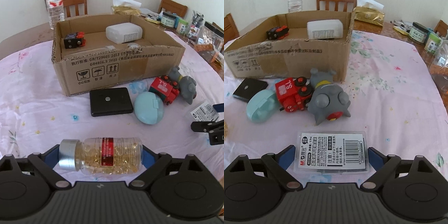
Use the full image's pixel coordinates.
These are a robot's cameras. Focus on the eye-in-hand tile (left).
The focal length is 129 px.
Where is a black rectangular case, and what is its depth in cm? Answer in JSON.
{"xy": [110, 101], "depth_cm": 20.6}
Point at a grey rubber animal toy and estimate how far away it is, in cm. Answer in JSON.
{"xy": [186, 84], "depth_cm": 19.6}
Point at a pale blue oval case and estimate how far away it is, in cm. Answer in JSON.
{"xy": [149, 107], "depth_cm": 18.5}
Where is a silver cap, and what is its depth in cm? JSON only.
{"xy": [68, 155], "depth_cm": 12.3}
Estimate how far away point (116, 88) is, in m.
0.221
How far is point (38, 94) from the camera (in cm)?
22.1
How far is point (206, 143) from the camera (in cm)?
17.0
